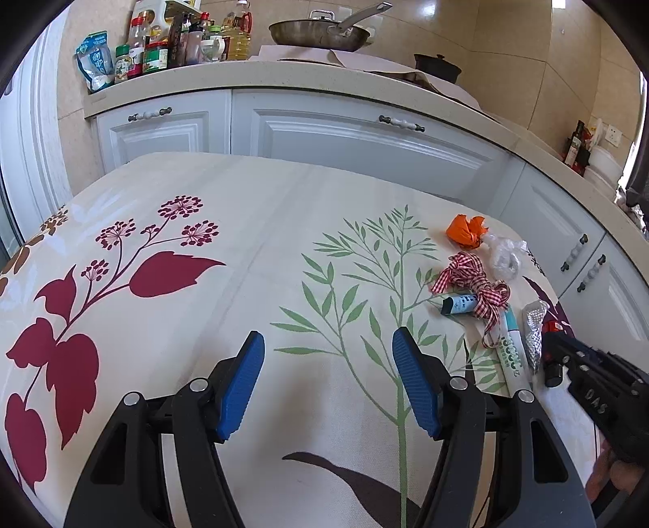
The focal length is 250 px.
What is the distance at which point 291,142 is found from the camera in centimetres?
51.2

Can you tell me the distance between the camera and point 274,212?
0.255 m

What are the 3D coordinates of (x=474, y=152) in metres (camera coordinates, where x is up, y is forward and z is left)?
(0.341, 0.560, -0.419)

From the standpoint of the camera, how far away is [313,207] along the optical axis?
0.274m

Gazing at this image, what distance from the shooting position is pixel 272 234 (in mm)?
227

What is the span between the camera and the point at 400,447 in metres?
0.110

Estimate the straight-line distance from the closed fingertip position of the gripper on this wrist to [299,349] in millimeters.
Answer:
28

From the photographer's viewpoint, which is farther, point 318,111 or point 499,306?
point 318,111

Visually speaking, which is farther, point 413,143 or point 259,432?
point 413,143

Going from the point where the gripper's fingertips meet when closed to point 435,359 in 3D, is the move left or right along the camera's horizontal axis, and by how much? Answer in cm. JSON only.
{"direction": "right", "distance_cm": 4.3}

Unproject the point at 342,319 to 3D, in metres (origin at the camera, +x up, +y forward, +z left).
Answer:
(-0.032, 0.170, -0.010)

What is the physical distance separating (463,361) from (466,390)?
0.350 ft

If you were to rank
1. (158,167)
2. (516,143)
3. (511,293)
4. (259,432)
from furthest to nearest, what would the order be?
1. (516,143)
2. (158,167)
3. (511,293)
4. (259,432)

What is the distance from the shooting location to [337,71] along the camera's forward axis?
387mm

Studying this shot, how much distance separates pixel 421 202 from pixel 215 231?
0.281 m

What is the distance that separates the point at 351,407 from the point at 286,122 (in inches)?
21.66

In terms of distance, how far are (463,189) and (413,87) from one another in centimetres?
36.1

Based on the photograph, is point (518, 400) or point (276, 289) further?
point (276, 289)

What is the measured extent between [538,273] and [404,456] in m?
0.332

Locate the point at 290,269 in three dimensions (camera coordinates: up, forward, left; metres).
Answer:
(0.003, 0.197, 0.030)

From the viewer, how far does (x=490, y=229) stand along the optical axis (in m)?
0.331

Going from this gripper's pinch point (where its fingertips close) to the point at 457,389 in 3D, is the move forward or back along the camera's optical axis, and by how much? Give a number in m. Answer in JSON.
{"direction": "back", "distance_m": 0.061}

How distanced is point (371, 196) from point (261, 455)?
0.308m

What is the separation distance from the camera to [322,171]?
0.360 metres

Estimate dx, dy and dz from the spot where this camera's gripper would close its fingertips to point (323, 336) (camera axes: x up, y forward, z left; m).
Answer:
(-0.007, 0.027, 0.003)

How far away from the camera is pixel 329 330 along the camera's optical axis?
0.162 meters

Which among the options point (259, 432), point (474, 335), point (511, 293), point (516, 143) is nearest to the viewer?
point (259, 432)
